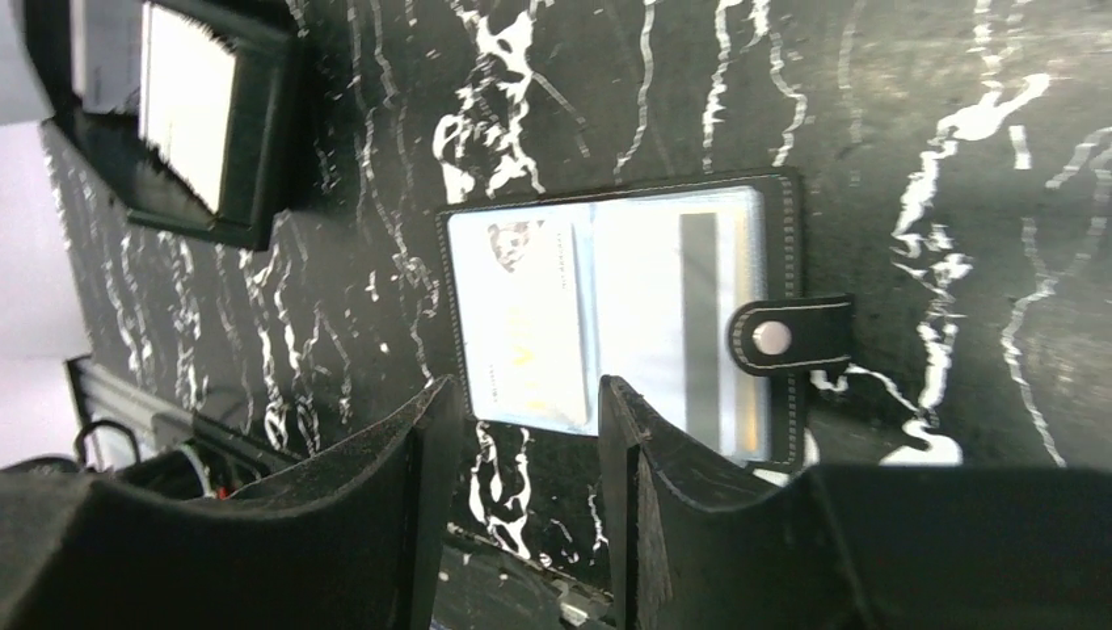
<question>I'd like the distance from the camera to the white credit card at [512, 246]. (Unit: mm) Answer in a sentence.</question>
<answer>The range from the camera to the white credit card at [512, 246] is 237 millimetres.</answer>
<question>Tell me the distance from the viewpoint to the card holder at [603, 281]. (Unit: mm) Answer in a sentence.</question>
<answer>Measured from the camera, the card holder at [603, 281] is 216 millimetres away.</answer>
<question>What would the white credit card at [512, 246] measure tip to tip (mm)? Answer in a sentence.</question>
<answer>The length of the white credit card at [512, 246] is about 93 millimetres.</answer>
